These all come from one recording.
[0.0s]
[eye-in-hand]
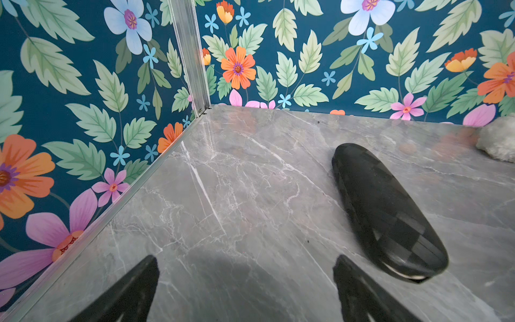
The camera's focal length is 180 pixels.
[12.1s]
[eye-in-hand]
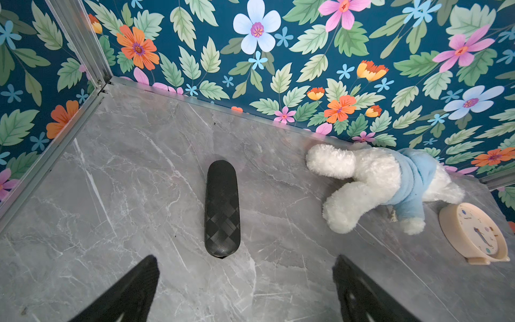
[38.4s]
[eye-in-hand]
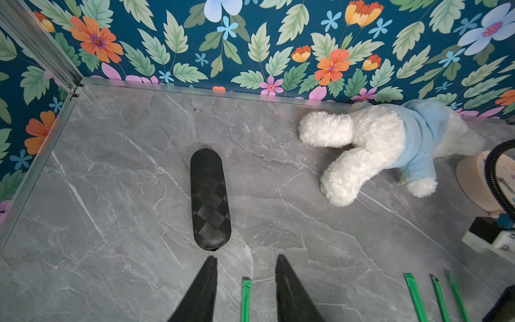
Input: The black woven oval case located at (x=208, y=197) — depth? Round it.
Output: About 30 centimetres.
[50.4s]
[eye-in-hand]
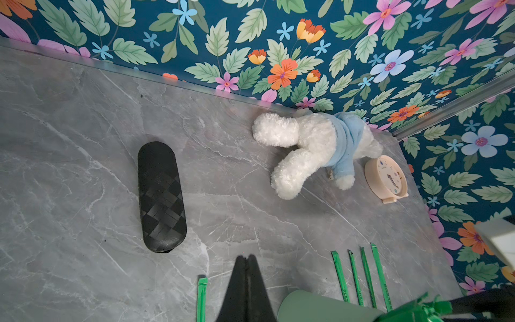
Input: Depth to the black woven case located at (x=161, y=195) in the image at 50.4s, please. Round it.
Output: 27 centimetres, roughly.
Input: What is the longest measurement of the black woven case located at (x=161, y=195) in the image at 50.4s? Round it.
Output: 17 centimetres, roughly.
